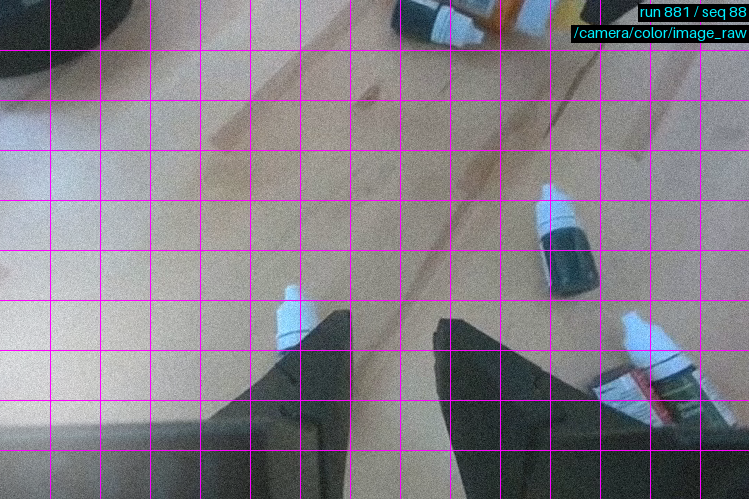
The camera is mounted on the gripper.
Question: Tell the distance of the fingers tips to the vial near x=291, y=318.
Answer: 2.7 inches

